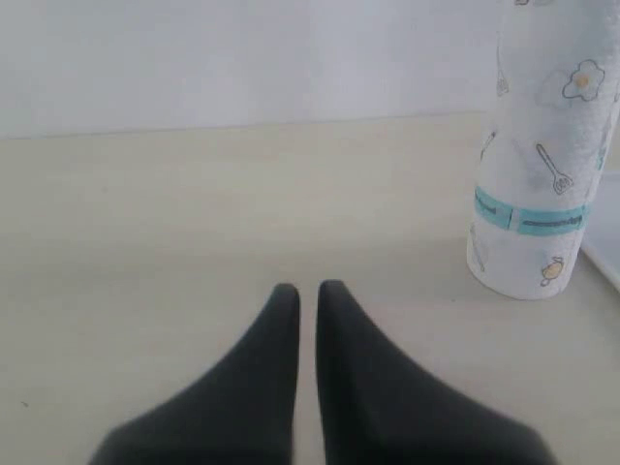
**Question:** Distance, point (437, 171) to the paper towel roll @ (542, 145)? Tell me briefly.
**Answer:** Straight line: 23.7 cm.

**Question:** Could you estimate how far point (42, 130) is from the camera? Tell me briefly.
**Answer:** Its depth is about 67.0 cm.

**Question:** Length of the straight line joining point (356, 294) and point (86, 127)? Tell me briefly.
**Answer:** Around 48.7 cm, point to point.

**Question:** is the paper towel roll @ (542, 145) further away than 20 cm from cam
(yes/no)
**Answer:** Yes

